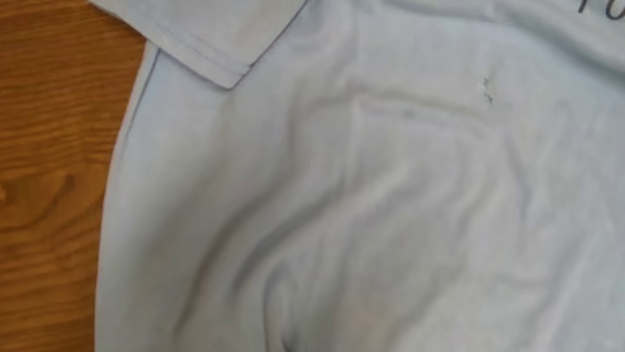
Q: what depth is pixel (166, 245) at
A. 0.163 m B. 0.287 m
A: B
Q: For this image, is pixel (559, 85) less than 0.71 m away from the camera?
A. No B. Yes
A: B
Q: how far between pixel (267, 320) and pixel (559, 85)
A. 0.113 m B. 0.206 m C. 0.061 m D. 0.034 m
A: B
